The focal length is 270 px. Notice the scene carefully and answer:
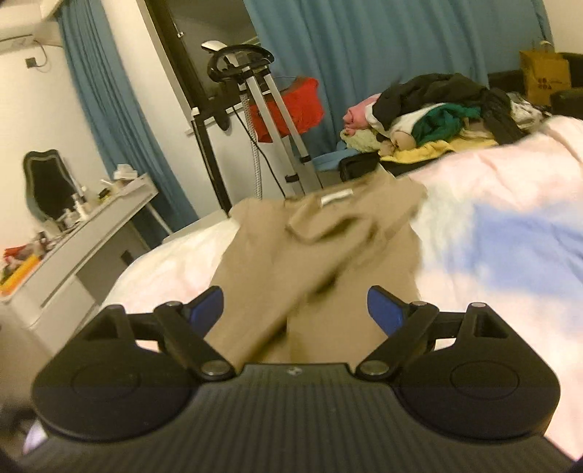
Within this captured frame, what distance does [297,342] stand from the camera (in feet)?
0.76

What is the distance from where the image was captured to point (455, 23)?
89.8cm

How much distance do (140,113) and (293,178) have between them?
1.38 metres

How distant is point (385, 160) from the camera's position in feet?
2.99

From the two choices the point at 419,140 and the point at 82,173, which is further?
the point at 82,173

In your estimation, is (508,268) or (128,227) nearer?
(508,268)

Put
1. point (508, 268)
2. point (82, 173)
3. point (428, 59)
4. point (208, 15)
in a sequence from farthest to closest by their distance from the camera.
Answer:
point (82, 173), point (208, 15), point (428, 59), point (508, 268)

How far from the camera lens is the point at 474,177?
0.34 metres

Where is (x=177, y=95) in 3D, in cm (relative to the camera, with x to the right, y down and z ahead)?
(-79.4, -89.5, 152.2)

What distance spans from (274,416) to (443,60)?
60.39 inches

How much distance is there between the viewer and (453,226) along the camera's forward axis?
28.3cm

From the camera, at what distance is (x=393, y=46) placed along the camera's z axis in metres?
1.06

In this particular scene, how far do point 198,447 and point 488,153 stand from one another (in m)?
0.50

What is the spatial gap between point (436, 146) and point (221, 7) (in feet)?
4.99

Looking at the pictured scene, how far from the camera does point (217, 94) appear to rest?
62.05 inches

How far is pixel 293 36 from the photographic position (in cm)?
111.1

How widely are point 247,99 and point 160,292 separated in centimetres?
76.9

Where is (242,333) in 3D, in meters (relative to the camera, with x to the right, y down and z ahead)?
(-0.053, 0.102, 0.248)

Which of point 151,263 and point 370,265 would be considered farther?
point 151,263

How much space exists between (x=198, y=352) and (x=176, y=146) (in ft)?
6.33

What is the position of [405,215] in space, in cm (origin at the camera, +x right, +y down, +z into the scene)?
(13.4, -1.7, 31.6)

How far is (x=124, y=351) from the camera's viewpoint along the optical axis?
2.12 inches

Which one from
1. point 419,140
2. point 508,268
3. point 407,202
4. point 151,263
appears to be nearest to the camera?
point 508,268
